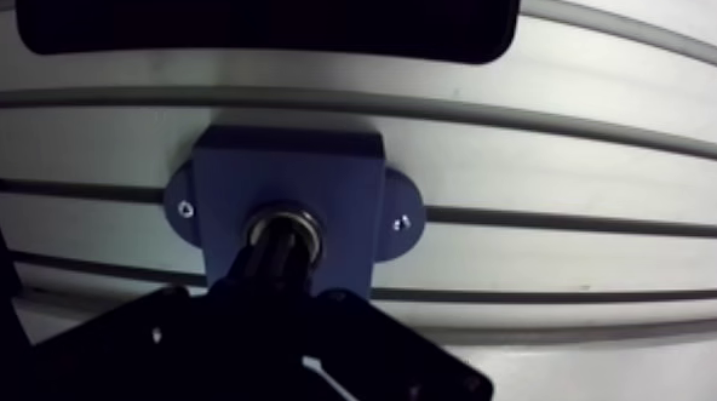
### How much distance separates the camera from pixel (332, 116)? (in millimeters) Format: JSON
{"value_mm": 191}

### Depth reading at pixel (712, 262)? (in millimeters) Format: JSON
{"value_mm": 232}

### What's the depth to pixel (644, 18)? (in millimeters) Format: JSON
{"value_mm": 164}

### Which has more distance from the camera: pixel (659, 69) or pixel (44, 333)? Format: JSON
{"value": "pixel (44, 333)"}

